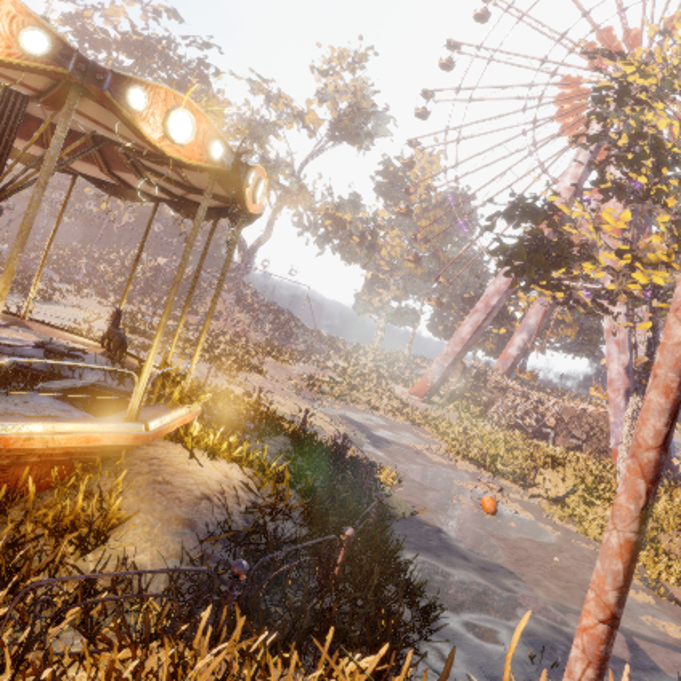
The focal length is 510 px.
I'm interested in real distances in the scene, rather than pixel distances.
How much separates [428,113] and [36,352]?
50815 mm

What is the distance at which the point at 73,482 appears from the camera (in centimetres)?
624

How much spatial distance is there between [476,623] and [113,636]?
19.5ft

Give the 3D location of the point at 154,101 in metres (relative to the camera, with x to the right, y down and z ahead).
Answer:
(-1.93, -2.49, 5.20)

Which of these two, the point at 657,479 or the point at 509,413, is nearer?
the point at 657,479

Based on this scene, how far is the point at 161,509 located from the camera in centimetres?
623

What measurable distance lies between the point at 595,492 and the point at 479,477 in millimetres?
4594

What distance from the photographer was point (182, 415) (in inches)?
306

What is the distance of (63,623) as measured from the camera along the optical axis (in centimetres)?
417

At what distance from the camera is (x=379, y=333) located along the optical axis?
79.7 meters

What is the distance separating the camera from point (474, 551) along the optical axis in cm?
1170

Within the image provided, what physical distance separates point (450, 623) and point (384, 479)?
6597 mm

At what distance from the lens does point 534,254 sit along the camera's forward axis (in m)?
20.5

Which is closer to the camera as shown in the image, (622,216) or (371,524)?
(371,524)

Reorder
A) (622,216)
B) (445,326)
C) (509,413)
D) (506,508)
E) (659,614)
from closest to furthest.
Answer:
1. (659,614)
2. (506,508)
3. (622,216)
4. (509,413)
5. (445,326)

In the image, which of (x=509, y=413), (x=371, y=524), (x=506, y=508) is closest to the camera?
(x=371, y=524)

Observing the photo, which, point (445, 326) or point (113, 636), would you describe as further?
point (445, 326)

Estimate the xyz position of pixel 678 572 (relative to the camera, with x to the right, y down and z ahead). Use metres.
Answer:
(9.59, 6.51, 14.97)

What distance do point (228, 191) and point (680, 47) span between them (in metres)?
21.0

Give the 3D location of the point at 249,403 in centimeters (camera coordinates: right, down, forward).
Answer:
(-231, 158, 1340)

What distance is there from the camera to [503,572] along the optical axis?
11024 mm

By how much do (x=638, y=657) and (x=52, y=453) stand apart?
32.2 feet

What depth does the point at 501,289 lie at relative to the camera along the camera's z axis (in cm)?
3712
